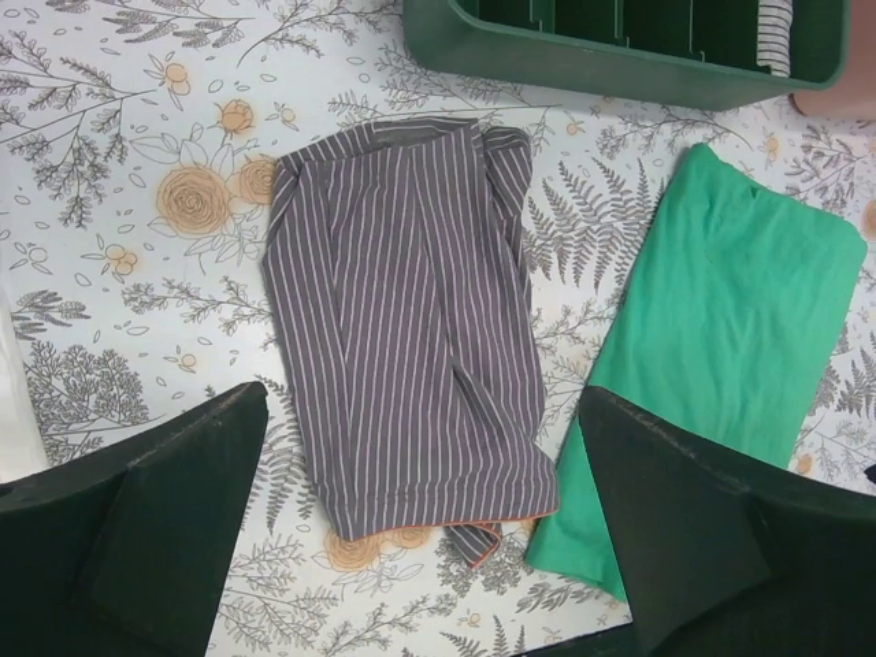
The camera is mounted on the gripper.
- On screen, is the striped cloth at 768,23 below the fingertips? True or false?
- False
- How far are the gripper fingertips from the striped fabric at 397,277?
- Approx. 19.8 centimeters
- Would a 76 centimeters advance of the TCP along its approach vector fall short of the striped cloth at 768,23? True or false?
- False
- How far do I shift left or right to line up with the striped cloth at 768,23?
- Right by 23.6 centimeters
